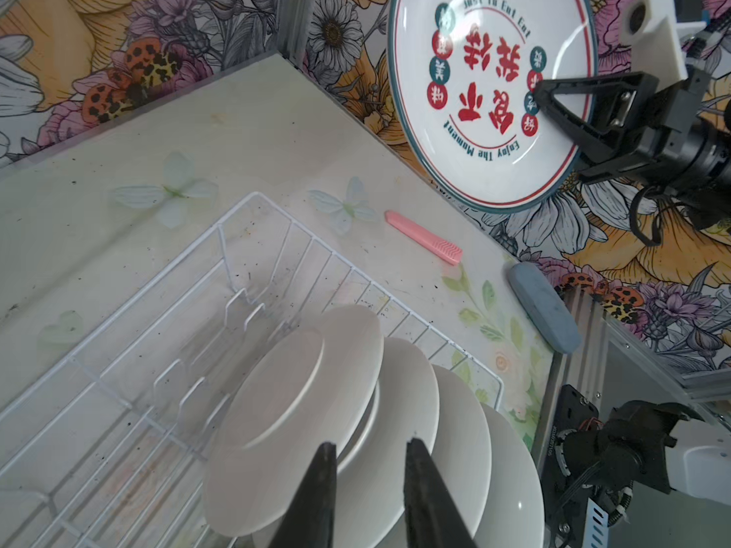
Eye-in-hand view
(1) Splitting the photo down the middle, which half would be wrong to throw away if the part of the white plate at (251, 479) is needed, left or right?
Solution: Left.
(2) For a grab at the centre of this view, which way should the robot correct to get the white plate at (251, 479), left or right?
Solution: Left.
